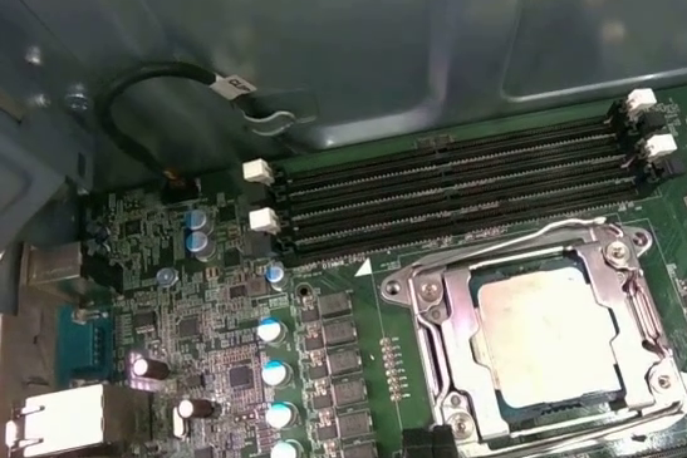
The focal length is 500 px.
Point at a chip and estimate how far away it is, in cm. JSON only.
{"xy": [339, 333], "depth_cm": 17.1}
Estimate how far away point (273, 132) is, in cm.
18.6
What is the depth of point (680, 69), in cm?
20.1
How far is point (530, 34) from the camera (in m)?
0.166
